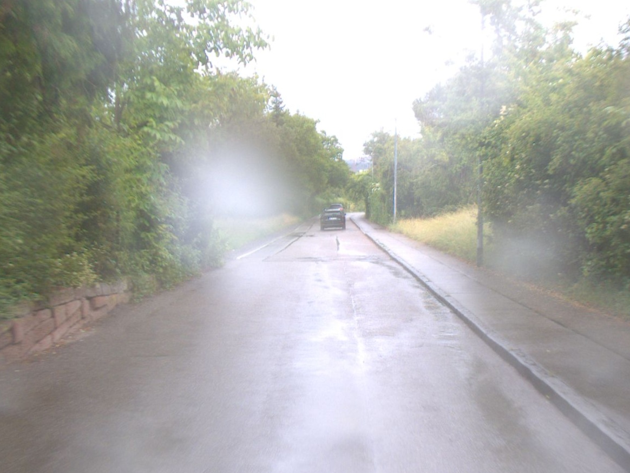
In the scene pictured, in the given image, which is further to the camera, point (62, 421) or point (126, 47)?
point (126, 47)

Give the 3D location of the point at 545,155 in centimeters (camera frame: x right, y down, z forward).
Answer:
(375, -126, 1407)

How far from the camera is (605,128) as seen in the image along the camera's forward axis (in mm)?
11396

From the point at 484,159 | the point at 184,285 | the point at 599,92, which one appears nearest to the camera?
the point at 599,92

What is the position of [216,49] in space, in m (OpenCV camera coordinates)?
(-1.79, -3.25, 15.94)

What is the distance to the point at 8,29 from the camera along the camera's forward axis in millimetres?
8570

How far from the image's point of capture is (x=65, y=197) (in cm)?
964

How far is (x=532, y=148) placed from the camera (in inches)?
546

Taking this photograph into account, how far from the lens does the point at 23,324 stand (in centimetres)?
847

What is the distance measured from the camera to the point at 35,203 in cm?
857

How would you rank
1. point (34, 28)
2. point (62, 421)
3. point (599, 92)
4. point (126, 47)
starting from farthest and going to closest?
point (599, 92) > point (126, 47) > point (34, 28) > point (62, 421)

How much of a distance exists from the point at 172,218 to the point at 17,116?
7.46 metres

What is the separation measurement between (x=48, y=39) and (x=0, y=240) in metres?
1.90

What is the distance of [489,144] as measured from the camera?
60.8 ft

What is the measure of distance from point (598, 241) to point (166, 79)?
8.20m

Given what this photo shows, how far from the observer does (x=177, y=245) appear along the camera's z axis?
59.0 ft

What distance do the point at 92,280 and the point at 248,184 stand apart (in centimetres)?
5940

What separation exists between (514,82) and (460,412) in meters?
9.76

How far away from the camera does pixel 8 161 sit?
865 cm

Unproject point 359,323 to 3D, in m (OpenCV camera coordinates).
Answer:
(0.59, 1.10, 11.71)

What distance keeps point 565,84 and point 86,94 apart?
715 cm

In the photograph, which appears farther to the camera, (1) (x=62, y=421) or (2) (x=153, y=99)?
(2) (x=153, y=99)

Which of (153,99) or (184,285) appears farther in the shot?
(184,285)
